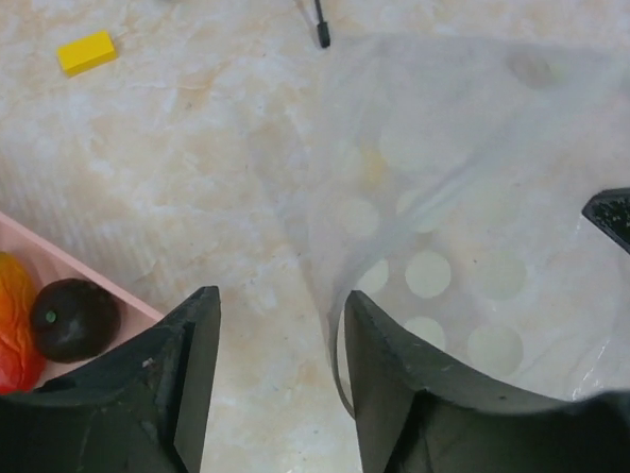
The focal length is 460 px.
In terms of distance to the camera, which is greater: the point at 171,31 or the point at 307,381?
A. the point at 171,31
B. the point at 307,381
A

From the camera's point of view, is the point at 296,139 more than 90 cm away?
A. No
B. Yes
A

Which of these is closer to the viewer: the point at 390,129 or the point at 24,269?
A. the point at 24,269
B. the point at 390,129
A

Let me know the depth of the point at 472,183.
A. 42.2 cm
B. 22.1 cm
A

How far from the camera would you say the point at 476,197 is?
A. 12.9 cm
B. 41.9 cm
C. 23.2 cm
B

